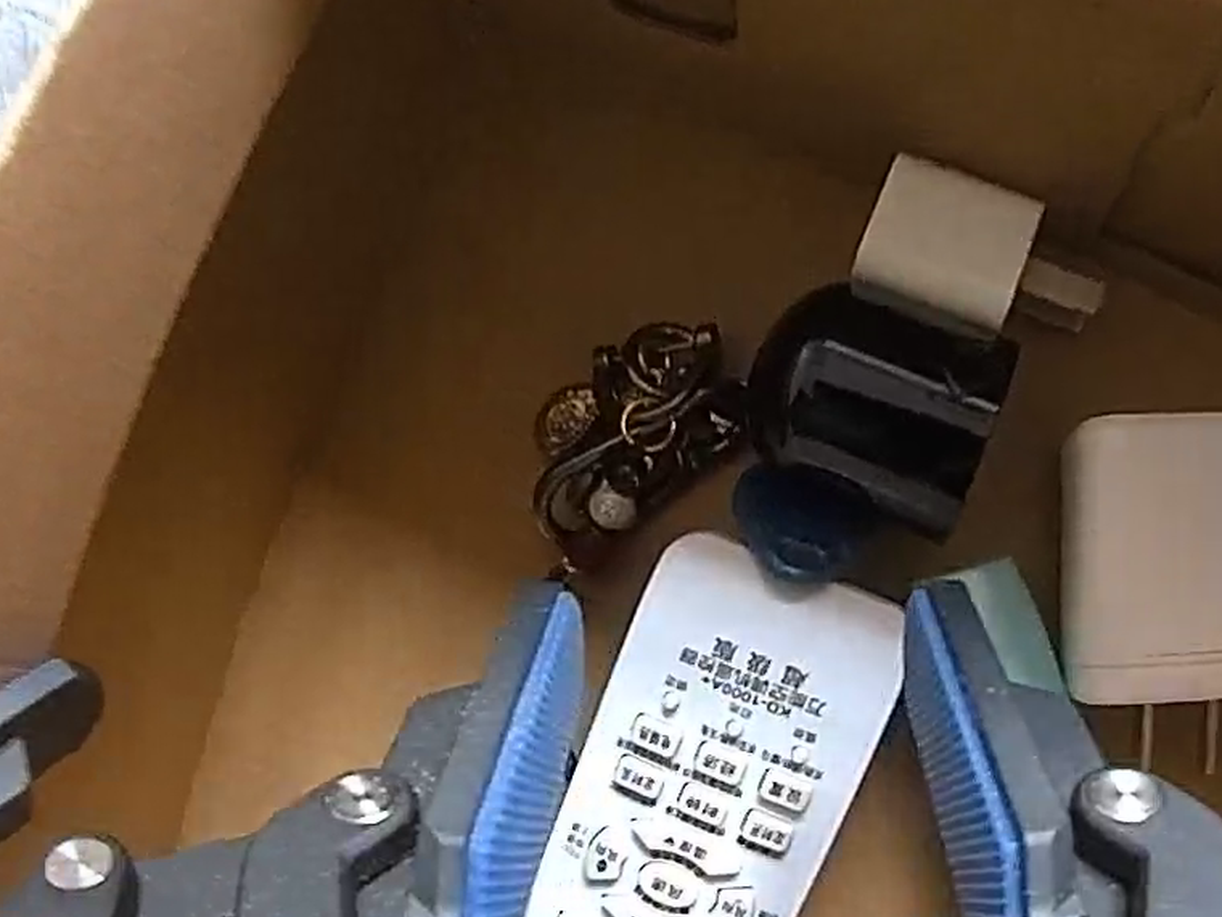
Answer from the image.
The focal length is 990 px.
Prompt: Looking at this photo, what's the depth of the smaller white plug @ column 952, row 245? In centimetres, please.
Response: About 16.9 cm from the camera.

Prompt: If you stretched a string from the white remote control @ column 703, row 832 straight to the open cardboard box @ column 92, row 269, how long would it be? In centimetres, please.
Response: Close to 13.4 cm.

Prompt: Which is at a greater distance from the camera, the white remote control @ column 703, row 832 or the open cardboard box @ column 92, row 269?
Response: My answer is the white remote control.

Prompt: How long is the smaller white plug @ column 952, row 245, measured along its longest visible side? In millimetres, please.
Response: I make the smaller white plug @ column 952, row 245 about 45 mm.

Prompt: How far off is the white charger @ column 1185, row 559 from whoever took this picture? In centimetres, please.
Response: That's 15.4 cm.

